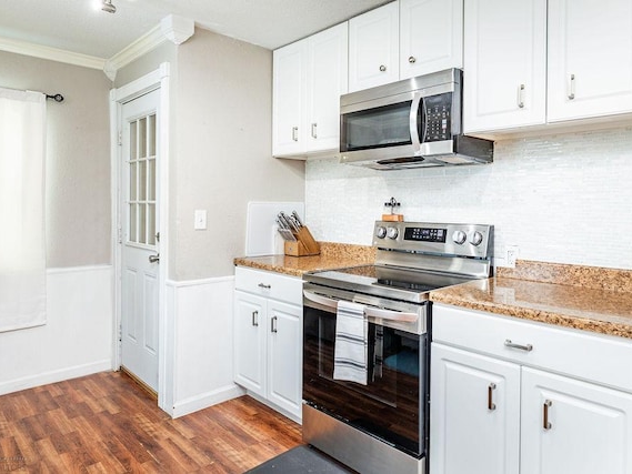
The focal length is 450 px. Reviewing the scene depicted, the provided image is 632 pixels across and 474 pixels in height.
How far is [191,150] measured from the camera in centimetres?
263

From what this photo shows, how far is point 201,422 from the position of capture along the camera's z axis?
100 inches

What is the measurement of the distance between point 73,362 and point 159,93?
1995mm

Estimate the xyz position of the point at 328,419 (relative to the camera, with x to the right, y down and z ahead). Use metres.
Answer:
(0.06, 0.87, 2.14)

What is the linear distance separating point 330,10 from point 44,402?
9.44 feet

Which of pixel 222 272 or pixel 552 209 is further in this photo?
pixel 222 272

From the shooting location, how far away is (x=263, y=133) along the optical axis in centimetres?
298

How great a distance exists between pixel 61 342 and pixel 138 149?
4.81 feet

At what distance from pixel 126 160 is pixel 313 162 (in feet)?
4.49

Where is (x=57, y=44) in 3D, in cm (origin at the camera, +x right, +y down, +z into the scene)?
(-169, -126, 295)

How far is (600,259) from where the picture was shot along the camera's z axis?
188 cm

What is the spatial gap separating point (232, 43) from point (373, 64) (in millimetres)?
988

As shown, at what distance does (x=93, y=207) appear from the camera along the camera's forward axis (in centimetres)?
328

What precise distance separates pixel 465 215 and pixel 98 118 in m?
2.65

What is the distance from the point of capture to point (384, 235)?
2597 mm

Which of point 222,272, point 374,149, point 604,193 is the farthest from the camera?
point 222,272

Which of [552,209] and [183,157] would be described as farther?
[183,157]

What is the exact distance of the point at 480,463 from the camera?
1651mm

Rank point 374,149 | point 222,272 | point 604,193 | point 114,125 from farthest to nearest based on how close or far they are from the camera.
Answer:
point 114,125 → point 222,272 → point 374,149 → point 604,193

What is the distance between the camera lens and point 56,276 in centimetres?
314

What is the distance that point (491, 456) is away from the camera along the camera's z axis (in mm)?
1619

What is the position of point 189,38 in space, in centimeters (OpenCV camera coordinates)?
(-73, -114, 258)
